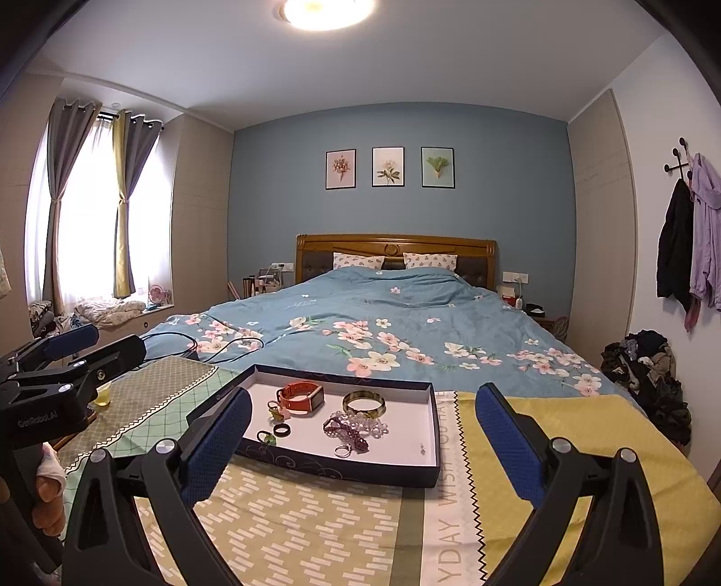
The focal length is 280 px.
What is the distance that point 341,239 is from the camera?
8.059 ft

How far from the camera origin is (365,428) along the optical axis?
13.24 inches

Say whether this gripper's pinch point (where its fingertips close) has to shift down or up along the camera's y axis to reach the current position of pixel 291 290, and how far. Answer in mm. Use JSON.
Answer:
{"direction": "up", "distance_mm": 178}

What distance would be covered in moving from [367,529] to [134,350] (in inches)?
8.86

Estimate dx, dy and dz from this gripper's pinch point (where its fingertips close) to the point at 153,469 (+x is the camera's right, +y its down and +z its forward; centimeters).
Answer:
(-5.7, 0.6, -8.0)

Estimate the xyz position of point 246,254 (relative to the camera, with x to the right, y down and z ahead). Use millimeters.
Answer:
(-1271, -638, 2808)

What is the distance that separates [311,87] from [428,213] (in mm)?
1602

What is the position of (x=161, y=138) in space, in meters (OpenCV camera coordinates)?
(-2.080, -1.800, 1.859)

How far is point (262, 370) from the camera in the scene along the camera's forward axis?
0.449 m

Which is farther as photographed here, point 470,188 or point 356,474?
point 470,188

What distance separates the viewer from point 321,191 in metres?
2.477

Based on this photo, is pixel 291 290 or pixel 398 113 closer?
pixel 291 290

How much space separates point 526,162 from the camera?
1.958 metres

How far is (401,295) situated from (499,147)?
69.57 inches

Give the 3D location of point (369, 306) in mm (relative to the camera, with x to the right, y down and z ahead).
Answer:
(33, -25, 1289)

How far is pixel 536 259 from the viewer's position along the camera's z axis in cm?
213.7

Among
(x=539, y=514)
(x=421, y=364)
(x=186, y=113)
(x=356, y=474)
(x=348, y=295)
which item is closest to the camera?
(x=539, y=514)

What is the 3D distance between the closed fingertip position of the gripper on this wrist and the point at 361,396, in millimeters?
305

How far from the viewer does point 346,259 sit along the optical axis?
2.329 m

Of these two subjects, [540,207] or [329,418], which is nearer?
[329,418]

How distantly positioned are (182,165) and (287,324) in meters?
2.219

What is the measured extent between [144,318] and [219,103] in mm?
2106

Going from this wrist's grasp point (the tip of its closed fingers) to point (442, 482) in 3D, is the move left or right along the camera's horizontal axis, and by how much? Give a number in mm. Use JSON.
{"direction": "right", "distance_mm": 82}

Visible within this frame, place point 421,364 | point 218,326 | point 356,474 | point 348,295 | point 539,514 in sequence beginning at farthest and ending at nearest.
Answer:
point 348,295 → point 218,326 → point 421,364 → point 356,474 → point 539,514

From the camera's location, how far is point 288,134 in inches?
95.51

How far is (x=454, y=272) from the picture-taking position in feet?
7.067

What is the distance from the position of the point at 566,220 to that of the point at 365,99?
223.5 cm
